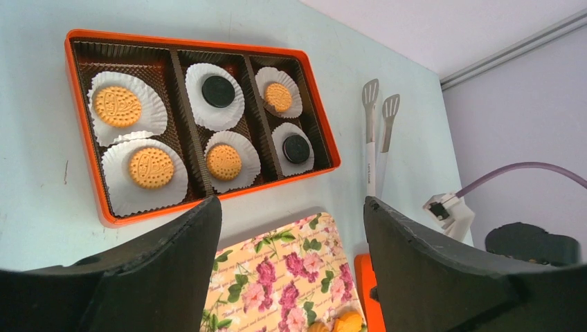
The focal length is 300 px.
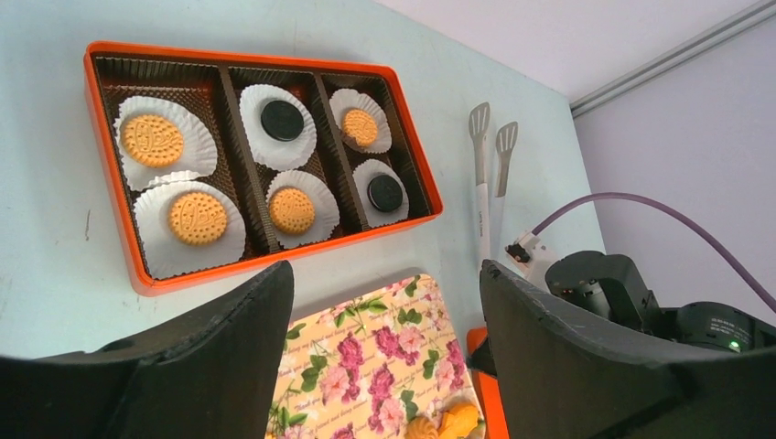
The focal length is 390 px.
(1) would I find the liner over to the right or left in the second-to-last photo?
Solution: left
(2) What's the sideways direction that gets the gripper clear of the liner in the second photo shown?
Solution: right
